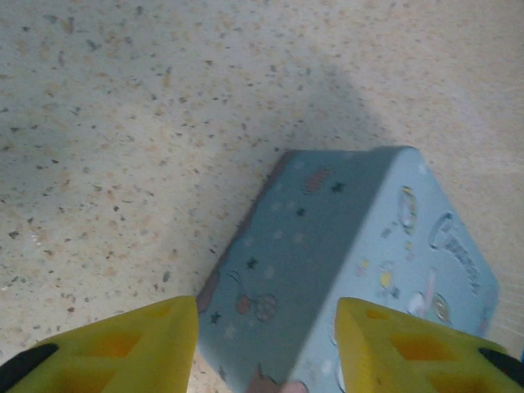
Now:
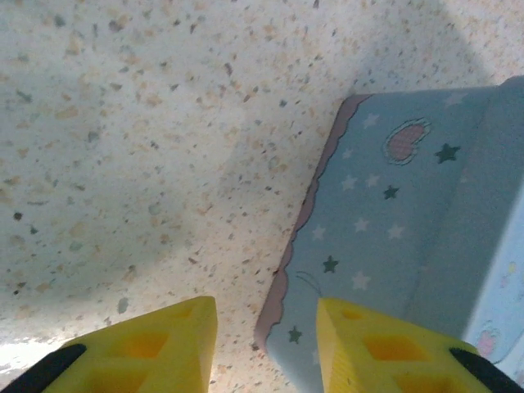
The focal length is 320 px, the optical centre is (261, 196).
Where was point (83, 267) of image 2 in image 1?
[146, 246]
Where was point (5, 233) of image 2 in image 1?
[107, 218]
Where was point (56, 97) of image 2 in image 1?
[146, 139]
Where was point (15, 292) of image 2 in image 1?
[107, 257]
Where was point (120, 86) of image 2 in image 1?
[181, 134]
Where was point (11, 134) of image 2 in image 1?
[120, 159]
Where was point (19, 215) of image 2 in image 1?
[116, 208]
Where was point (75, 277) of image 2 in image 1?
[141, 253]
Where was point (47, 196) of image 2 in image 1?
[133, 197]
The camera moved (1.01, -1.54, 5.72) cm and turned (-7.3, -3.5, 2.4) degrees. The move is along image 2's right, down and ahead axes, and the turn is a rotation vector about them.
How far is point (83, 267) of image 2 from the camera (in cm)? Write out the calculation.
Same point in image 1: (146, 246)
Lens distortion: small
Corrected for the turn = (146, 246) rotated by (7.3, 3.5, -2.4) degrees = (170, 208)
Disparity in x = 170 - 83 = 87 px
Pixels from centre = 170 - 261 = -91 px
Depth = (focal length * move right - pixels from centre * move ahead) / disparity = (320 * 1.01 - (-91) * 5.72) / 87 = (323.2 - (-520.52)) / 87 = 843.72 / 87 = 9.7 cm
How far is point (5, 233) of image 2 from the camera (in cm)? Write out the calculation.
Same point in image 1: (107, 218)
Lens distortion: small
Corrected for the turn = (107, 218) rotated by (7.3, 3.5, -2.4) degrees = (131, 183)
Disparity in x = 131 - 5 = 126 px
Pixels from centre = 131 - 261 = -130 px
Depth = (focal length * move right - pixels from centre * move ahead) / disparity = (320 * 1.01 - (-130) * 5.72) / 126 = (323.2 - (-743.6)) / 126 = 1066.8 / 126 = 8.5 cm
